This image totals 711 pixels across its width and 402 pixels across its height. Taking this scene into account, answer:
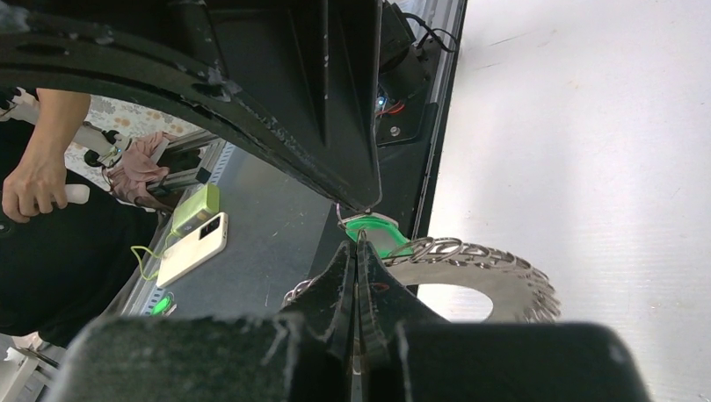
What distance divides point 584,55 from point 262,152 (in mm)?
424

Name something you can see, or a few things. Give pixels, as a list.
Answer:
- keyring (507, 284)

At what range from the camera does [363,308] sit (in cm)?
8.5

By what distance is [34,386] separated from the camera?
73.4cm

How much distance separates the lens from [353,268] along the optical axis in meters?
0.114

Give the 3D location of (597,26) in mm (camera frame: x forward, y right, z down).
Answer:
(421, 272, -196)

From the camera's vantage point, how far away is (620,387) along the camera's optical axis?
29 millimetres

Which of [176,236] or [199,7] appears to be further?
[176,236]

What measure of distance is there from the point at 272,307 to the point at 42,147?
2.056 feet

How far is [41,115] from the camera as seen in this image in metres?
0.754

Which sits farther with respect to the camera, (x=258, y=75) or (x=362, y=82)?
(x=362, y=82)

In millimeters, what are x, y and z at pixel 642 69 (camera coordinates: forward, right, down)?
(362, 279, -128)

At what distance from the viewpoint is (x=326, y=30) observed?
0.115 meters

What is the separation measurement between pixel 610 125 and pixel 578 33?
0.479 ft

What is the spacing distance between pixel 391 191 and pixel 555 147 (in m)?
0.188

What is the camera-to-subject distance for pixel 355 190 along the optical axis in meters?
0.147

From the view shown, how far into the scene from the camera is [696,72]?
0.332 meters

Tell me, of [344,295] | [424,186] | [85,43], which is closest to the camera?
[85,43]
